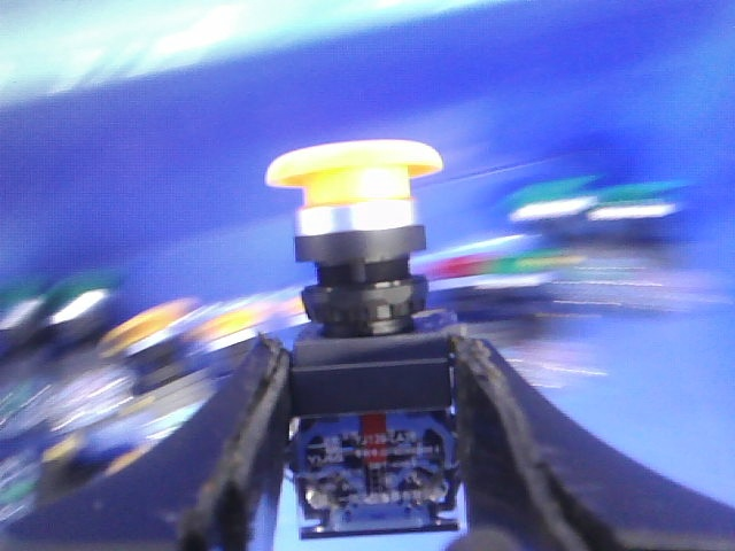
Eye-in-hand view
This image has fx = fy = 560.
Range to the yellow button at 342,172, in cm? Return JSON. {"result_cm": 11.4}
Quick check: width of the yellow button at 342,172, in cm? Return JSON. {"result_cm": 1.2}
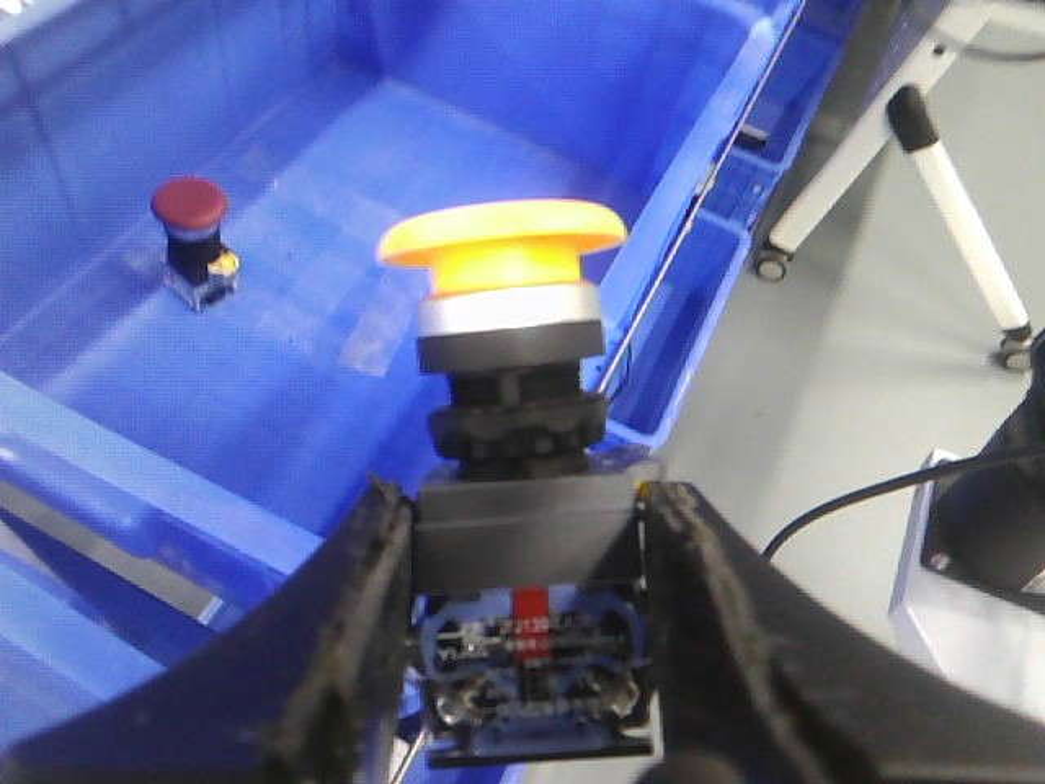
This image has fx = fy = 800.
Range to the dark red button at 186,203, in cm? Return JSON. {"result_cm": 43.9}
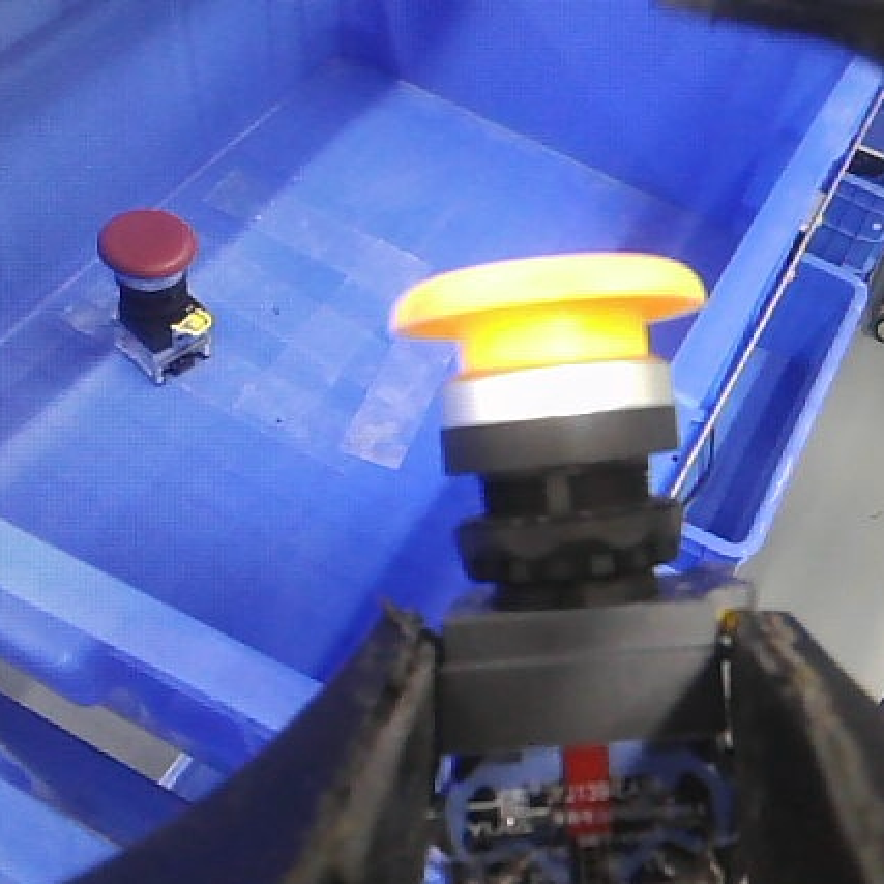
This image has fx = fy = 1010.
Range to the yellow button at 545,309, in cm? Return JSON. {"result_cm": 12.1}
